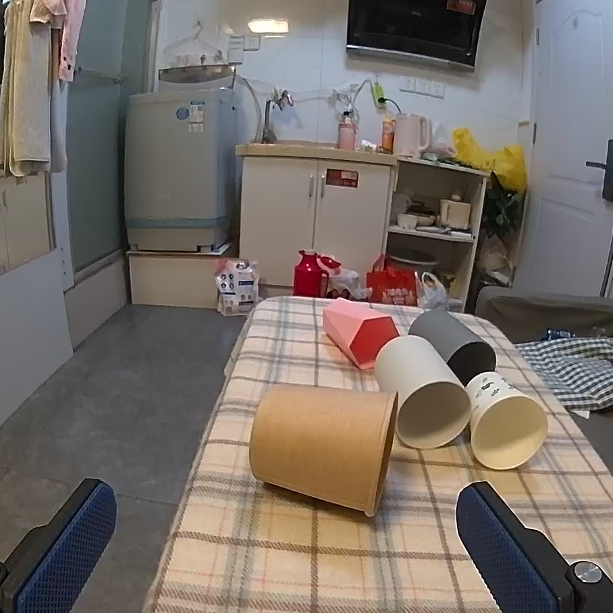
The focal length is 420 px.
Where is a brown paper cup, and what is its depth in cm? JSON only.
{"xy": [321, 444], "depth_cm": 25.7}
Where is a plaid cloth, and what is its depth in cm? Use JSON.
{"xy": [291, 611], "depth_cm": 21.3}
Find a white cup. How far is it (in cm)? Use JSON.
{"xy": [508, 422], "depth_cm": 32.1}
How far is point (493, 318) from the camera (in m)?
1.076
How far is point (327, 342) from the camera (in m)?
0.539
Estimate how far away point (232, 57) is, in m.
1.864
